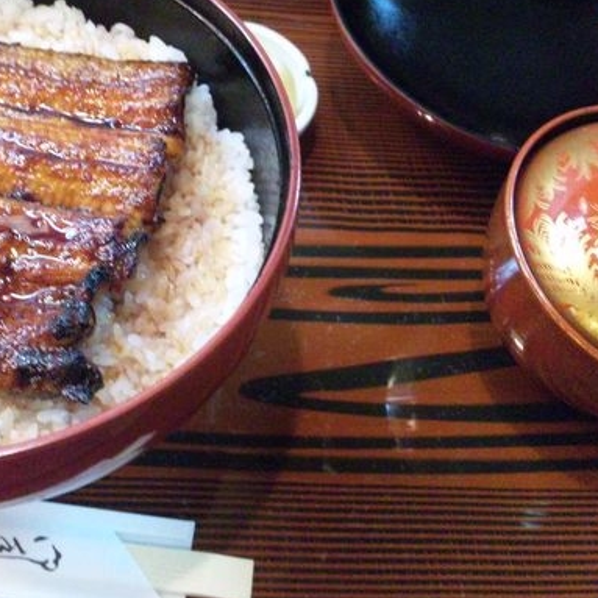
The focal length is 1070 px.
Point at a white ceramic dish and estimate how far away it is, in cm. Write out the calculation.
Position in the image: (291, 72)
Opposite edges: (261, 24), (311, 121)
Size in the image = sqrt((311 - 261)^2 + (121 - 24)^2) = 109 px
Actual size ≈ 4.8 cm
Distance = focal length * actual size / size in the image = 1070 * 4.8 / 109 = 47.1 cm
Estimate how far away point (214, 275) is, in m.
0.367
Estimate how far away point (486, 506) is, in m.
0.369
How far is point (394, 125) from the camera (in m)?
0.474
